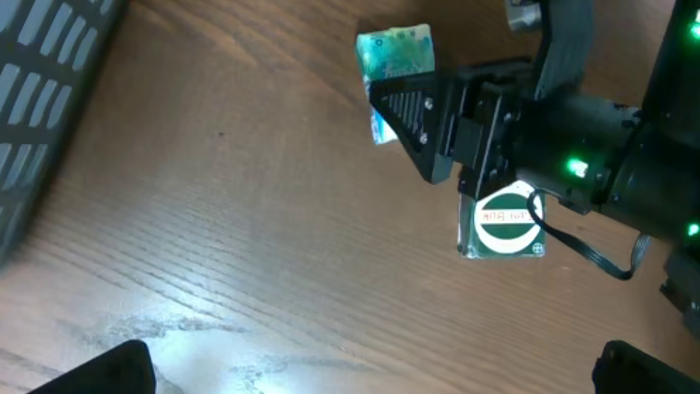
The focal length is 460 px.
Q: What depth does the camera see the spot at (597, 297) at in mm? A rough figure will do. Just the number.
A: 380
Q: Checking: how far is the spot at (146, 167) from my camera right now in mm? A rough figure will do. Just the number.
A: 328
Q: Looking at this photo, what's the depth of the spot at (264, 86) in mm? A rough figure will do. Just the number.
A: 337
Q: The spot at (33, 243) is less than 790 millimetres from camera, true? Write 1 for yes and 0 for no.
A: 1
